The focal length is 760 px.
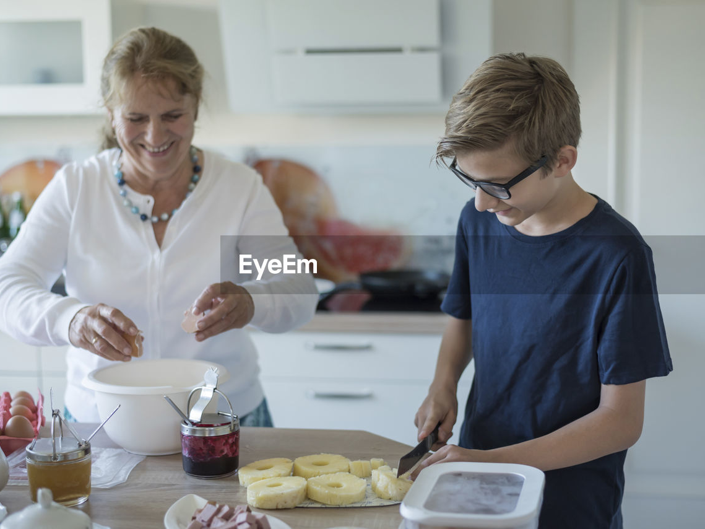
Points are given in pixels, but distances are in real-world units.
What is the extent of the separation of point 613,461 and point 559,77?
63 centimetres

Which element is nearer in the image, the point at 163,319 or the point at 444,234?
the point at 163,319

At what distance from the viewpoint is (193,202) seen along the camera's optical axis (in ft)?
5.41

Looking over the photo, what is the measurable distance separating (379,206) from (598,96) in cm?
91

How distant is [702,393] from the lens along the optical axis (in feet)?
8.54

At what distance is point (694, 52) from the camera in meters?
2.56

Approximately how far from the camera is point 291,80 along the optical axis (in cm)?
266

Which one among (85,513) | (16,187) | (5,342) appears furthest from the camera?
(16,187)

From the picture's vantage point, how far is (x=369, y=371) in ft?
8.27

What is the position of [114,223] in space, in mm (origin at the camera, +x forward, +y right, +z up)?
(1628, -516, 88)

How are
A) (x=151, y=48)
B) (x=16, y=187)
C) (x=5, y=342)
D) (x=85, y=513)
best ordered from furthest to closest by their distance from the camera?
(x=16, y=187) > (x=5, y=342) > (x=151, y=48) > (x=85, y=513)

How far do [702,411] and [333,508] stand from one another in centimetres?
197

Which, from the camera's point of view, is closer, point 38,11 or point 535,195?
point 535,195

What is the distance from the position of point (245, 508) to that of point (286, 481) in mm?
149

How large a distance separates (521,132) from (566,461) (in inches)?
19.6

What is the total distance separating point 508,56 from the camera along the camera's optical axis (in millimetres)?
1176

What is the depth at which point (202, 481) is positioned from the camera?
3.79 feet

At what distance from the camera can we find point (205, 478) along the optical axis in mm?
1164

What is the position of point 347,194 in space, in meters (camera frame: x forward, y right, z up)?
(3.01, -0.02, 0.28)

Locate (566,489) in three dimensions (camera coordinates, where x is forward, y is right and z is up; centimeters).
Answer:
(124, 35, -37)

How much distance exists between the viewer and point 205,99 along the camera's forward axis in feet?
6.08

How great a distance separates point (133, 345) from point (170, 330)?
0.28 metres

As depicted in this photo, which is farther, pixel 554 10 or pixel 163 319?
pixel 554 10
